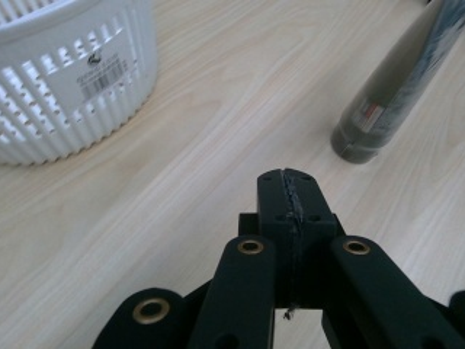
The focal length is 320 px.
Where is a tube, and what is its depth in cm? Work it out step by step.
Location: (393, 80)
Opposite edges: (384, 59), (425, 89)
Size in the image = √((425 − 384)² + (89 − 59)²) = 51 px
Physical size ≈ 3.0 cm
Distance from the camera = focal length × physical size / size in the image = 320 × 3.0 / 51 = 18.8 cm
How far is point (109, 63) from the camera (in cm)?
17.4
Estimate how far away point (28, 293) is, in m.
0.171
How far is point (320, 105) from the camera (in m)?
0.264
